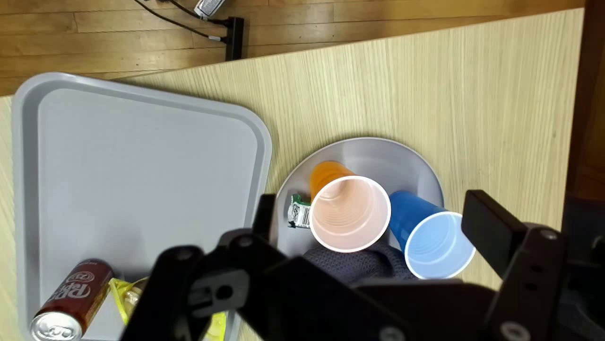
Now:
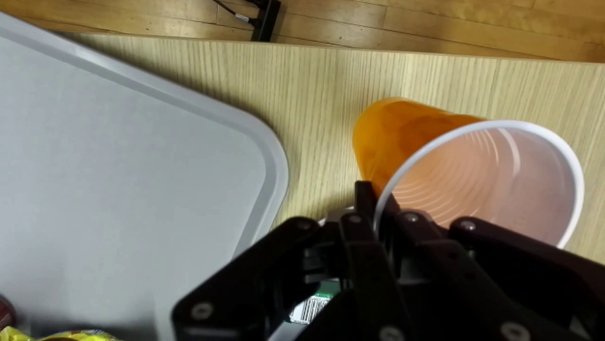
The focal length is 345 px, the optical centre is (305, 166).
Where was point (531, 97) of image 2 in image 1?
[413, 58]
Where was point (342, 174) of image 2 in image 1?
[306, 132]
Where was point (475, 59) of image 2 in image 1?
[371, 42]
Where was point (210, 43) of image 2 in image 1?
[205, 67]
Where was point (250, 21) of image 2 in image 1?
[222, 39]
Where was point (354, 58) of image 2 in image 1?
[296, 57]
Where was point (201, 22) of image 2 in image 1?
[180, 49]
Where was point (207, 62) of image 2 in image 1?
[205, 79]
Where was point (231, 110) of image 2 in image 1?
[227, 105]
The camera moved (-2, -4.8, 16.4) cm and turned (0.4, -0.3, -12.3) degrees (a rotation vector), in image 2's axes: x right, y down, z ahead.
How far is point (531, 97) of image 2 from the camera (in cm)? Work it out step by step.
Match in image 1: (413, 58)
Lens distortion: small
Without the rotation = (413, 58) rotated by (-0.4, 0.3, 12.3) degrees = (435, 86)
Shift in x = 435 - 531 = -96 px
Pixels from centre = 435 - 305 = 130 px
Depth = (focal length * move right - pixels from centre * move ahead) / shift = (345 * (-2) - 130 * 16.4) / (-96) = (-690 - 2132) / (-96) = -2822 / (-96) = 29.4 cm
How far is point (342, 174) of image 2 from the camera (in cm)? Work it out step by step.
Match in image 1: (306, 132)
Lens distortion: small
Without the rotation = (306, 132) rotated by (-0.4, 0.3, 12.3) degrees = (315, 136)
Shift in y = 136 - 174 = -38 px
Pixels from centre = 136 - 166 = -30 px
Depth = (focal length * move down - pixels from centre * move ahead) / shift = (345 * (-4.8) - (-30) * 16.4) / (-38) = (-1656 - (-492)) / (-38) = -1164 / (-38) = 30.6 cm
